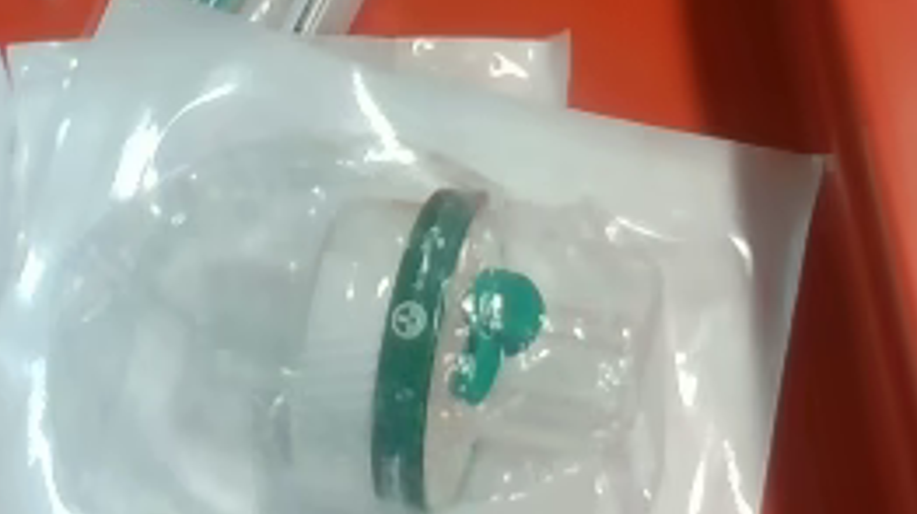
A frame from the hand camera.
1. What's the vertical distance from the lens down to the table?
16 inches
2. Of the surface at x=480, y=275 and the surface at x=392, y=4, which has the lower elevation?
The surface at x=392, y=4
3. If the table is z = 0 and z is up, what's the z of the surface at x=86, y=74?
2 inches
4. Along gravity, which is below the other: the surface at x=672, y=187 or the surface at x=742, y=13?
The surface at x=742, y=13
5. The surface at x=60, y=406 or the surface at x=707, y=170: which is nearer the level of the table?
The surface at x=707, y=170
